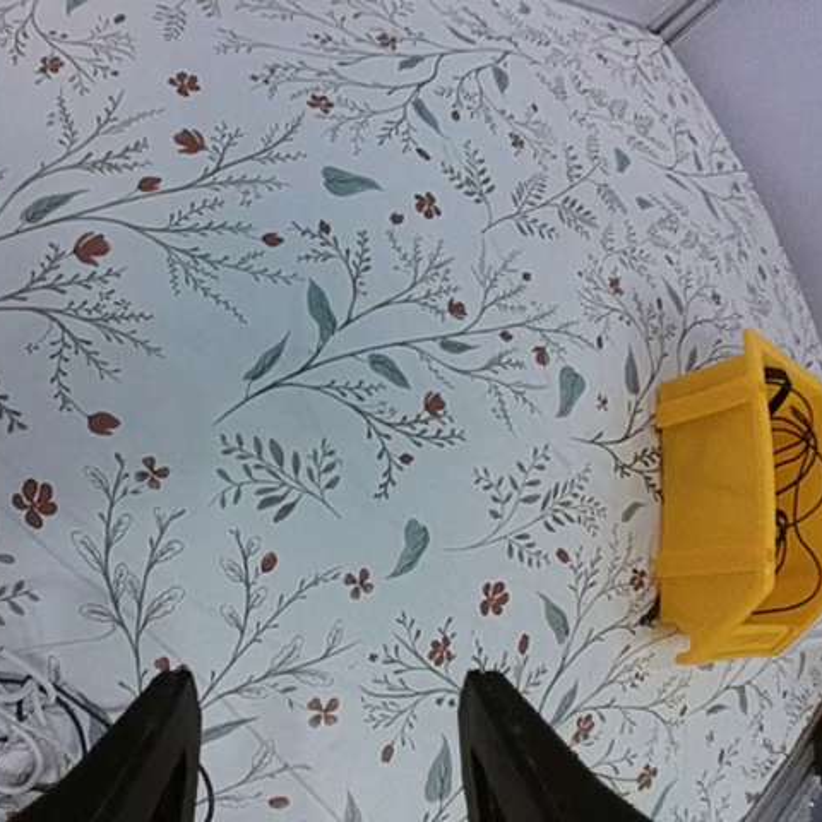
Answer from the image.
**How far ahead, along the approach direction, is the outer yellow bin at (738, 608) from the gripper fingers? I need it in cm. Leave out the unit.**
9.9

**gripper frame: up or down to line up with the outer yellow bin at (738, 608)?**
down

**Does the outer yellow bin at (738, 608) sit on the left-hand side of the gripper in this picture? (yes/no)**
No

